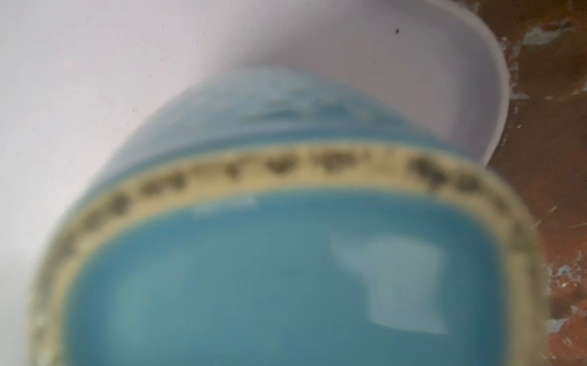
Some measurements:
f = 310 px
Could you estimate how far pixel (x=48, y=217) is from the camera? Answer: 135 mm.
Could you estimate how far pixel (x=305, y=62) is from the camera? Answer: 127 mm.
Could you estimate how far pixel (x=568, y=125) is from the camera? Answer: 138 mm.
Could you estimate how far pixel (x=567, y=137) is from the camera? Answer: 139 mm.
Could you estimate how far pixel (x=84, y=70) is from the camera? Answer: 124 mm.
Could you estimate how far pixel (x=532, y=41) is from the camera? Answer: 132 mm.
